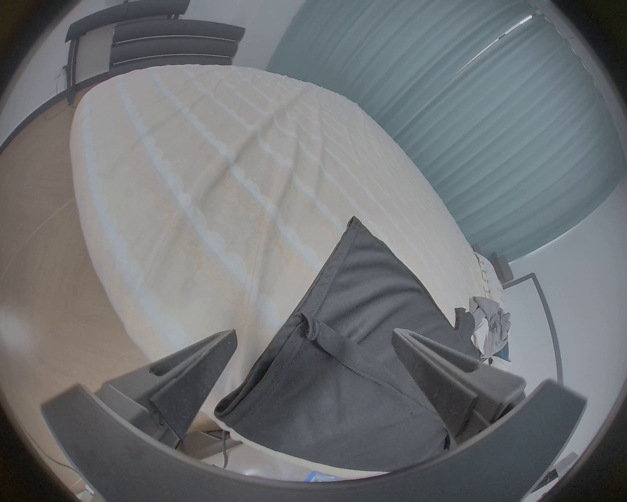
**How much deeper does pixel (377,294) sit in the image than pixel (312,301)?**
~2.1 inches

**Pixel (408,279) and pixel (267,276): which of them is farther from the lens?**
pixel (408,279)

**Please identify which of pixel (247,255) and pixel (254,111) is nearest the camera.**
pixel (247,255)

